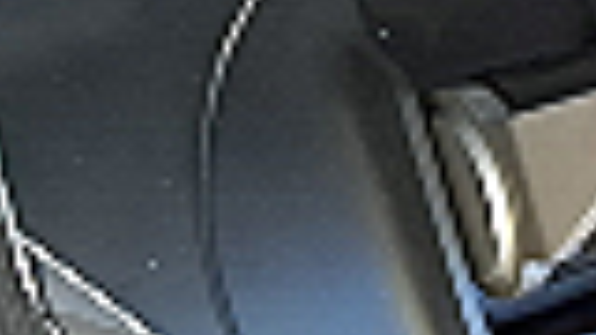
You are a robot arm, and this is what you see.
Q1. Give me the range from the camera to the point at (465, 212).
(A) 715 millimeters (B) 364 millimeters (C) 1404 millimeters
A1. B

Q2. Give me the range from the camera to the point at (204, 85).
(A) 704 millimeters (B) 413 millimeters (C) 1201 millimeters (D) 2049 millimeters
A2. B

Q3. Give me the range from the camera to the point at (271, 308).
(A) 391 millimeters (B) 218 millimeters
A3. A

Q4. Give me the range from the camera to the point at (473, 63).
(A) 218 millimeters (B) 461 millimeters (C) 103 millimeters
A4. B

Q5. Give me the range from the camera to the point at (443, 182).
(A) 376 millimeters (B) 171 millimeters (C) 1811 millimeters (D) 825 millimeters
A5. A

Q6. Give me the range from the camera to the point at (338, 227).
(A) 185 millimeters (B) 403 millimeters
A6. B

